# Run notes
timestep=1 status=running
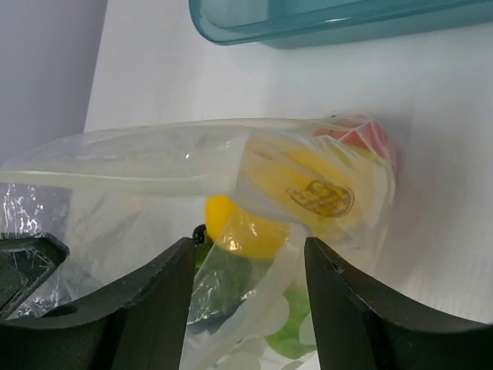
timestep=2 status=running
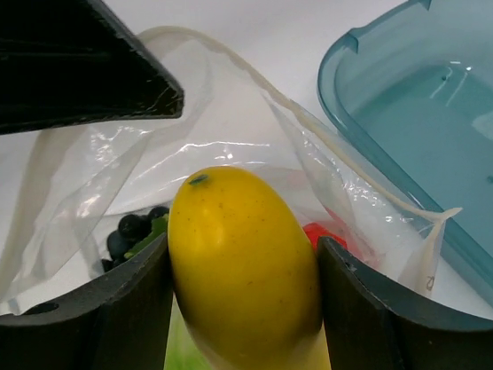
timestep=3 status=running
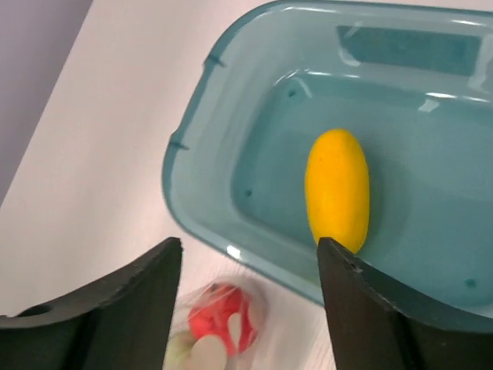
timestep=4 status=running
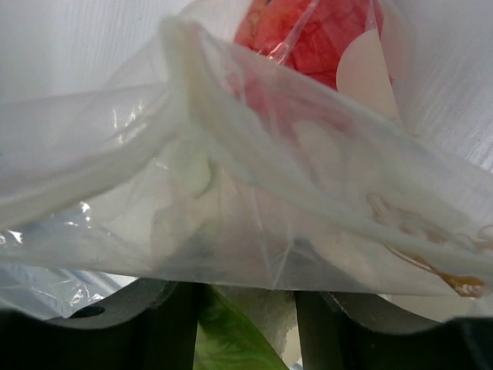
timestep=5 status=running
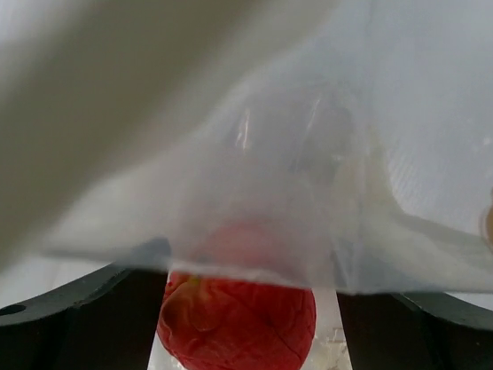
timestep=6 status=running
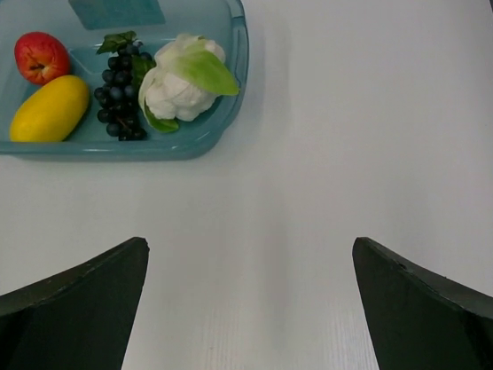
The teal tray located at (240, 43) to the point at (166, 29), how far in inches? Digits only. 6.3
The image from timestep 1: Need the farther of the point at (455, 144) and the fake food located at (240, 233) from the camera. point at (455, 144)
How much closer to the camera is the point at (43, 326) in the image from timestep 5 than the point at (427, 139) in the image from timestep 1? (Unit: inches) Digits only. 7.9
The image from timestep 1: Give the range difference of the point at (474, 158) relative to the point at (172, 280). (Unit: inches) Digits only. 5.2
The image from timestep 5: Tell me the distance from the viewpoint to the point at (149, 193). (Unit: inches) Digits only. 7.1
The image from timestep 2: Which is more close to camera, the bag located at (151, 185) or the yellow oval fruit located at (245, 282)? yellow oval fruit
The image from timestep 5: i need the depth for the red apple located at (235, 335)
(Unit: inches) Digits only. 4.6
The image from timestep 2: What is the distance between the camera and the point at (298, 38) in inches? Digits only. 17.6
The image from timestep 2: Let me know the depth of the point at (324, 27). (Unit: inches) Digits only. 17.8
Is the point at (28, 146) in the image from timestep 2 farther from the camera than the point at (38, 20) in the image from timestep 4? yep
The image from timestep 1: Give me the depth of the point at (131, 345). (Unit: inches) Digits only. 2.8
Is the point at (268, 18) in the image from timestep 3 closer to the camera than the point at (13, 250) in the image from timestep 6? yep
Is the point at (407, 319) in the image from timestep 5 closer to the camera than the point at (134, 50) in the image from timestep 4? yep
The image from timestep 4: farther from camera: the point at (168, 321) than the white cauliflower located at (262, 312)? nope
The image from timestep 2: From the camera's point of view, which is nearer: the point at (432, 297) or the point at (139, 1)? point at (432, 297)
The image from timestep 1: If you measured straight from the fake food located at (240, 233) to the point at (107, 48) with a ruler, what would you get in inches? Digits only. 24.1
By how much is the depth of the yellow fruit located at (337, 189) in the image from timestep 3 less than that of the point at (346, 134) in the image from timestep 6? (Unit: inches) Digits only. 5.1
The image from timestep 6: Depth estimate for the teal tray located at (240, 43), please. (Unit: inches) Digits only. 15.9
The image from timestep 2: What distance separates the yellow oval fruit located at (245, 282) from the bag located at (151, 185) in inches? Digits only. 11.2
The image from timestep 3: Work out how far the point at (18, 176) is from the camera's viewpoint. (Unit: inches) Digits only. 24.4
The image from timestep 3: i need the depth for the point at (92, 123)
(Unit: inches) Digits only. 22.2
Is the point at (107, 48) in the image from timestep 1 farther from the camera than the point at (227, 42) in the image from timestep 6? yep
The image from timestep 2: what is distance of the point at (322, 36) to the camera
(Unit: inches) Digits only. 17.5
